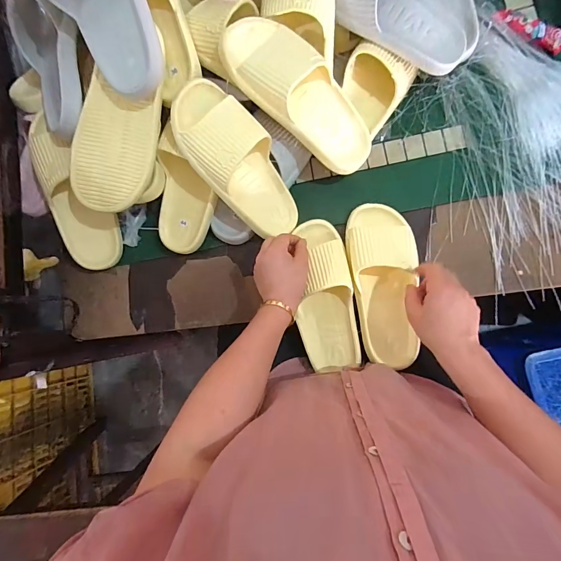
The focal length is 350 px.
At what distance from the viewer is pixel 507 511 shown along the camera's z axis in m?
0.239

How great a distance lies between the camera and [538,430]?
36.7 cm

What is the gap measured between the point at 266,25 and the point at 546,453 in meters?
0.619

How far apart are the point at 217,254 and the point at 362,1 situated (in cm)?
42.8

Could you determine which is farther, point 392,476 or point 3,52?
point 3,52

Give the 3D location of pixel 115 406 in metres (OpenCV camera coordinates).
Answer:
(-0.554, 0.424, 1.173)

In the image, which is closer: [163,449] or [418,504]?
[418,504]

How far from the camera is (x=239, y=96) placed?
502 millimetres

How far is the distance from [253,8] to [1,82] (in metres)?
0.420

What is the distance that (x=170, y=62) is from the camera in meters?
0.508

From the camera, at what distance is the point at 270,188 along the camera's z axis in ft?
1.780

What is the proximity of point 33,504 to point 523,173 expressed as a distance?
1160mm

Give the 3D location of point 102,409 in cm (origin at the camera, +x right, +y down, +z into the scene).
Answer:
(-58.3, 42.3, 115.0)

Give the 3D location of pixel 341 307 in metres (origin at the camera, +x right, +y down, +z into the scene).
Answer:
(0.094, 0.042, 0.543)

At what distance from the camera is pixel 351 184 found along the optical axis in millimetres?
579

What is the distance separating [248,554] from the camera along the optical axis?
21.7 centimetres

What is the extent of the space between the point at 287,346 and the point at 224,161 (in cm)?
31.0

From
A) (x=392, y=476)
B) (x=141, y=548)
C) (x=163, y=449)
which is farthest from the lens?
(x=163, y=449)

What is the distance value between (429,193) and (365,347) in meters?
0.264

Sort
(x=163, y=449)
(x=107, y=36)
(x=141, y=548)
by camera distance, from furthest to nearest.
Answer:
(x=107, y=36), (x=163, y=449), (x=141, y=548)

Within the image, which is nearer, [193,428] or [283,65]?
[193,428]

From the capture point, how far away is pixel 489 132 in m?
0.544

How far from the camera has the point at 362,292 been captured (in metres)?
0.530
